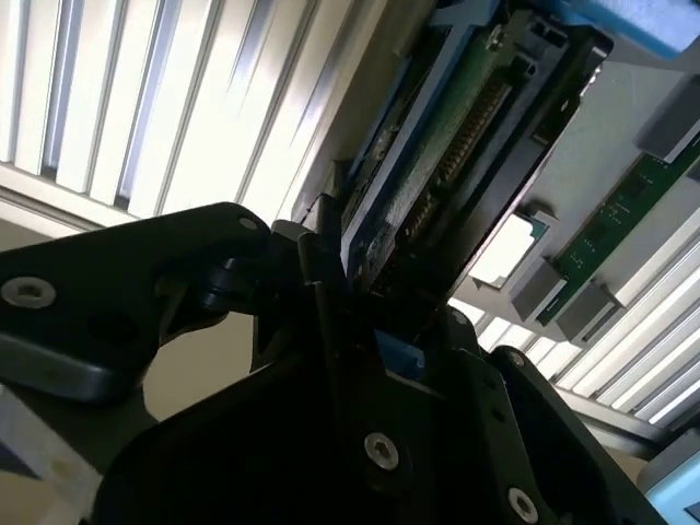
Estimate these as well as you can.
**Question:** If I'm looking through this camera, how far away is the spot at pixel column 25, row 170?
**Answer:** 23.6 cm

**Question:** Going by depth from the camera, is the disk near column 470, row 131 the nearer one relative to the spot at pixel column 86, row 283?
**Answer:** no

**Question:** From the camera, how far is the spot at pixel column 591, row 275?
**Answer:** 23.3 cm

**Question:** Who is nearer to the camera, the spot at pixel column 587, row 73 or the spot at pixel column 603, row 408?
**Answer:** the spot at pixel column 587, row 73

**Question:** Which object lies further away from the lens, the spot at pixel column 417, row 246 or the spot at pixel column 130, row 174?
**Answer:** the spot at pixel column 130, row 174

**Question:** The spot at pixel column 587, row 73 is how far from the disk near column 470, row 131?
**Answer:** 2.4 cm

